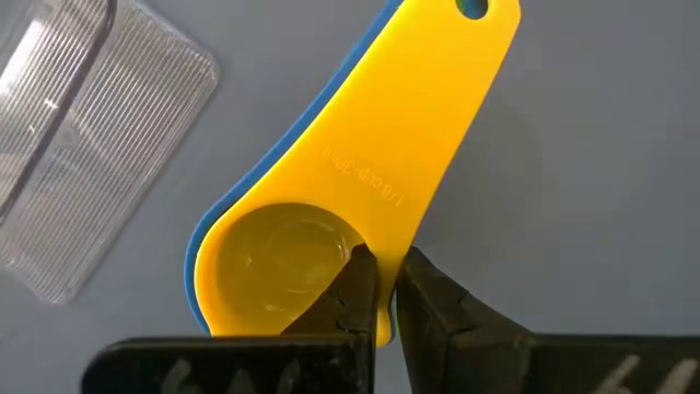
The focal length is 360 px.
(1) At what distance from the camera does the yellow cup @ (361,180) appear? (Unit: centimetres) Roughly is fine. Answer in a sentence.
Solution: The yellow cup @ (361,180) is at a depth of 9 cm.
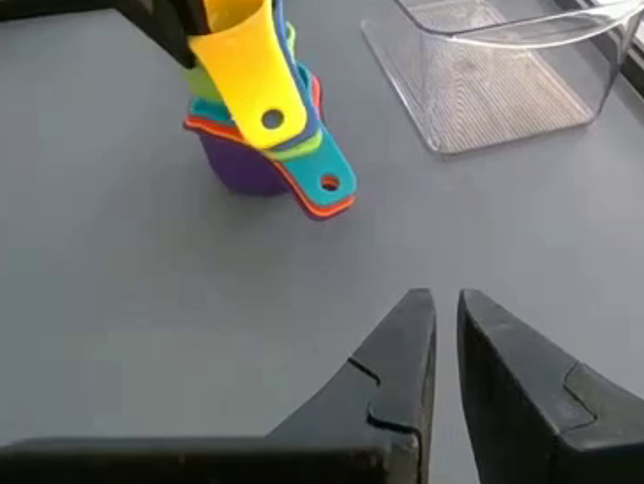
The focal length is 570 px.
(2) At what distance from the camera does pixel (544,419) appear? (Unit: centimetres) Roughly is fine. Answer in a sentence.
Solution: Pixel (544,419) is at a depth of 6 cm.
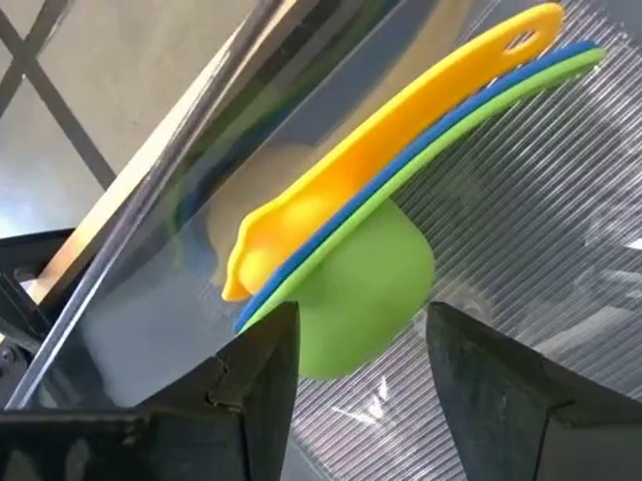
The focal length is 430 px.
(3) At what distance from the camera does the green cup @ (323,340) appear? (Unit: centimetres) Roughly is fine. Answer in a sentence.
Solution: The green cup @ (323,340) is at a depth of 13 cm.
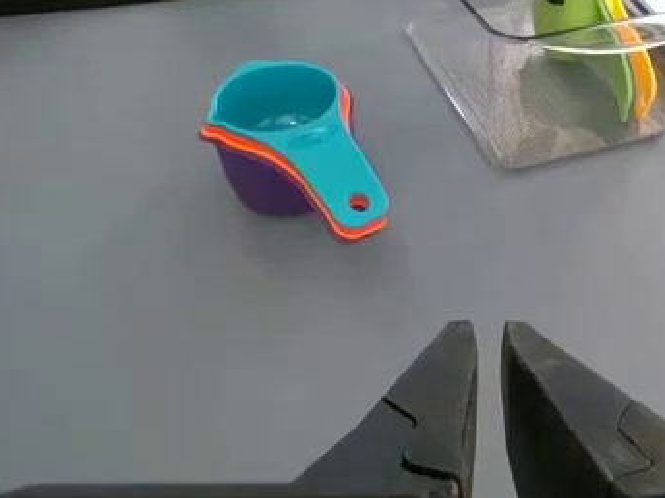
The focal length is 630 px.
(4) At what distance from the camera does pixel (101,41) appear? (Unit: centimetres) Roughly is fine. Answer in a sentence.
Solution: Pixel (101,41) is at a depth of 60 cm.
